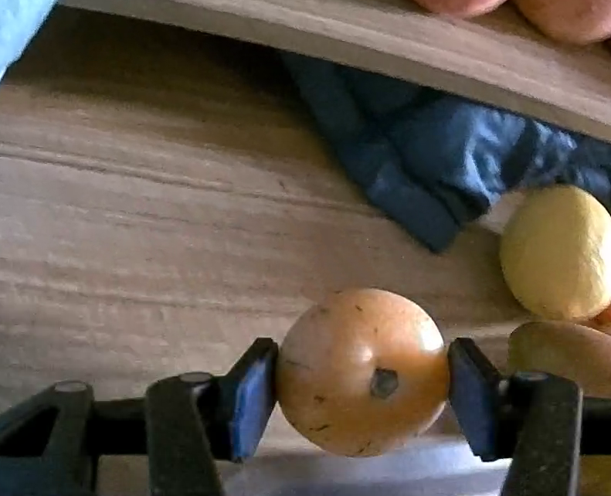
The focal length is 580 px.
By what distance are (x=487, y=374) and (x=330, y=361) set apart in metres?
0.037

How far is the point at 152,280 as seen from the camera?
200mm

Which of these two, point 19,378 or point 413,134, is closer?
point 19,378

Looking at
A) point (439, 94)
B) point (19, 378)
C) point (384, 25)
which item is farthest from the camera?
point (439, 94)

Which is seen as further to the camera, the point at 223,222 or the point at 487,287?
the point at 487,287

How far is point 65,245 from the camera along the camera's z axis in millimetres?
194

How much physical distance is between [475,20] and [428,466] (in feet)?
0.610

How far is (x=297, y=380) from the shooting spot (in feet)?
0.441

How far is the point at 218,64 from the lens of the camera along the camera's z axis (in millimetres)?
257

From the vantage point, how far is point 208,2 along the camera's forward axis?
0.181 meters

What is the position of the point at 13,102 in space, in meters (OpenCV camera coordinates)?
(-0.123, -0.058, 0.212)

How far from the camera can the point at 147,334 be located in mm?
190

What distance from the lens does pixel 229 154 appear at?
0.237m

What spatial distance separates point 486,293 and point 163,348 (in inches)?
5.62

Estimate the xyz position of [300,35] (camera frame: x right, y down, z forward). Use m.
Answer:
(-0.003, -0.075, 0.194)

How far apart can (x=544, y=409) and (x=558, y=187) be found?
0.176 m

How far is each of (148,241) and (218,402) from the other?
0.114 meters

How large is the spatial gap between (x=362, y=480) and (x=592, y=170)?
20.7cm

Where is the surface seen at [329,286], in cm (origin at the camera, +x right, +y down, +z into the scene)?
(0.9, 1.5, 22.4)

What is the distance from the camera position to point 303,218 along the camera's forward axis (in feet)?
0.770

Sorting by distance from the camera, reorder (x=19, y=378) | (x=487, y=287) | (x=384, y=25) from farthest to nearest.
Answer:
(x=487, y=287) > (x=384, y=25) > (x=19, y=378)

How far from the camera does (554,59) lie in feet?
0.792

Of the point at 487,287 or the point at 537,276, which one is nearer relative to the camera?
the point at 537,276
